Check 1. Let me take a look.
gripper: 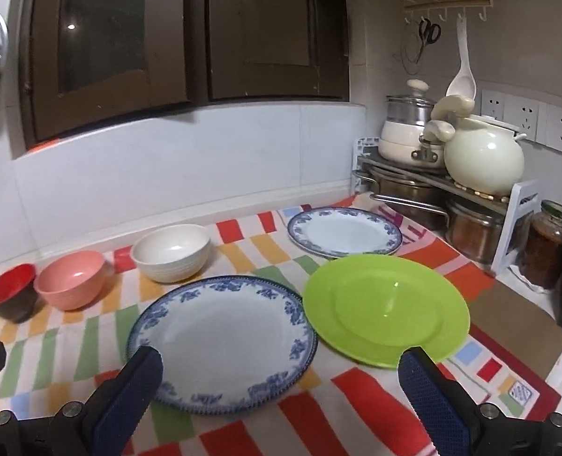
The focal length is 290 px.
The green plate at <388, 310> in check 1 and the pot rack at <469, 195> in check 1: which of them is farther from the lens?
The pot rack.

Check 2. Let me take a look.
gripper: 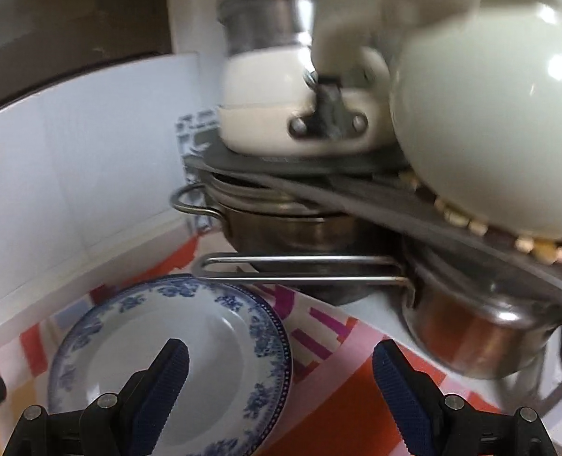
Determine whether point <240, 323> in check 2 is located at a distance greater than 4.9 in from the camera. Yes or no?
Yes.

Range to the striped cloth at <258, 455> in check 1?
6.9 in.

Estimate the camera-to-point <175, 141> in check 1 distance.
18.9 in.

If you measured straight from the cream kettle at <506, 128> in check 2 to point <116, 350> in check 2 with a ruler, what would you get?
12.0 in.

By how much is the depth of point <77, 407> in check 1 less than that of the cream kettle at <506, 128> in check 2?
1.0 in.

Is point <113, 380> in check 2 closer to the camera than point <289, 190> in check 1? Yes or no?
Yes.

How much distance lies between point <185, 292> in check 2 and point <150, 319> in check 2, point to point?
1.8 in.

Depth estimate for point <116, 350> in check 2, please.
8.3 in.

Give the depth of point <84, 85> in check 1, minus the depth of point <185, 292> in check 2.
4.8 in.

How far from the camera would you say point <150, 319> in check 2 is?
9.6 in.

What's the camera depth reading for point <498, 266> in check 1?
14.2 in.

